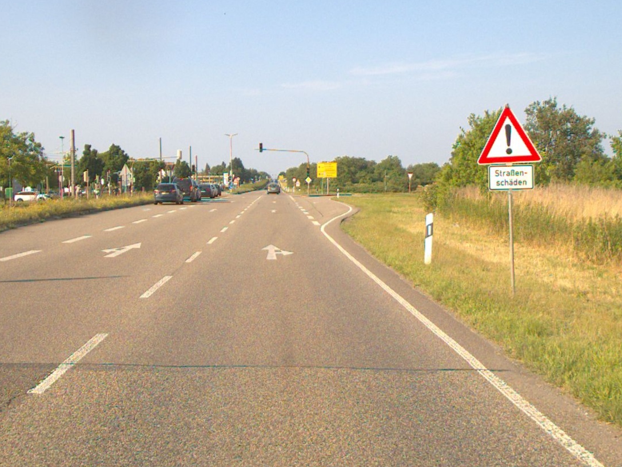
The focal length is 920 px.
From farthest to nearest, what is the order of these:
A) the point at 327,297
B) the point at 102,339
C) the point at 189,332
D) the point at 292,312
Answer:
the point at 327,297
the point at 292,312
the point at 189,332
the point at 102,339

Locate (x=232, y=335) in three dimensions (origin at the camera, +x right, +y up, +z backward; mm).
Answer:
(-797, -980, -9381)

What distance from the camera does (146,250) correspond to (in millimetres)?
20877

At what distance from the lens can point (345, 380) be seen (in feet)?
23.9

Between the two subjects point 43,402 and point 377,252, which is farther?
point 377,252

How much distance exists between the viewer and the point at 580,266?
18016mm

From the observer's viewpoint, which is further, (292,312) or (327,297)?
(327,297)

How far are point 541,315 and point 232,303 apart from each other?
13.0ft

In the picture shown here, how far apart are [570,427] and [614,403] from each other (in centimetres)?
60

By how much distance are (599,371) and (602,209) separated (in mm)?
13770

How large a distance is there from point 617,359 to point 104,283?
27.6 ft

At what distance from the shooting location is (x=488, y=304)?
36.6 feet

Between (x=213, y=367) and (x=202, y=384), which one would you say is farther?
(x=213, y=367)

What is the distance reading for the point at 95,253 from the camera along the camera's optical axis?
19771mm

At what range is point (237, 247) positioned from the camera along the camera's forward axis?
73.6 feet

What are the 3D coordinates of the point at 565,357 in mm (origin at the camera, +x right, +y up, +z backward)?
(2091, -969, -7762)

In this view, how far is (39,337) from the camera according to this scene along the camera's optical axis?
9.05m

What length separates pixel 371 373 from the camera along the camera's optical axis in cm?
765

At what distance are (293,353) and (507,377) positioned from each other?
1.97 m

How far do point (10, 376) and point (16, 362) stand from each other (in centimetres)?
52

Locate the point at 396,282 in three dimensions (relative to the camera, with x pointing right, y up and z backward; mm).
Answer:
(1354, -738, -14792)

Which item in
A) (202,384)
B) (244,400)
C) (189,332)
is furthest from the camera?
(189,332)

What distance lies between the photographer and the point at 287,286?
13.8 metres
